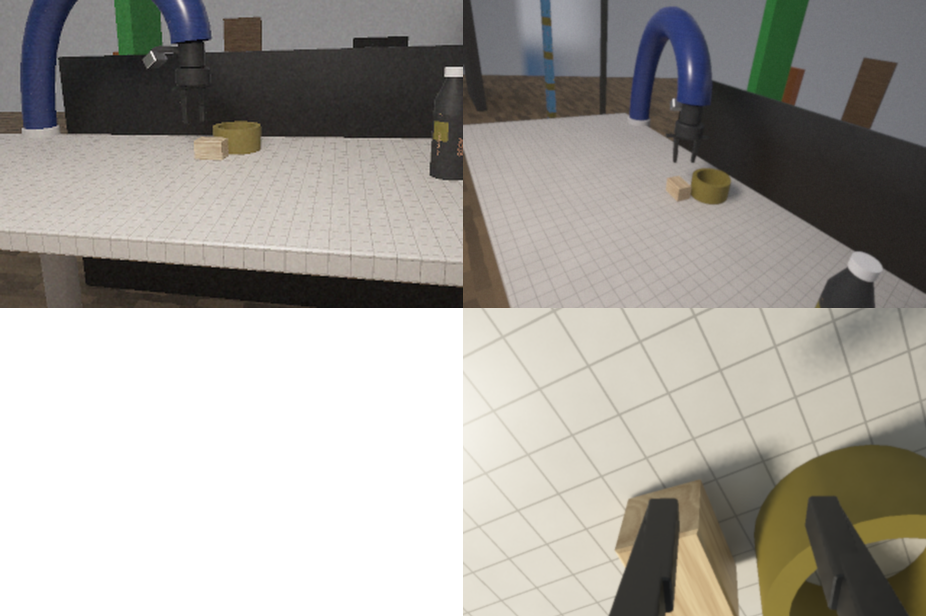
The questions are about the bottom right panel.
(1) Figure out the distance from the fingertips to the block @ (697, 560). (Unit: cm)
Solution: That's about 5.0 centimeters.
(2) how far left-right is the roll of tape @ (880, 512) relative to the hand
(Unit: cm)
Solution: Approximately 4.8 centimeters right.
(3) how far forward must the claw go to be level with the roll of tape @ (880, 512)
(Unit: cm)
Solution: 1.4 centimeters.
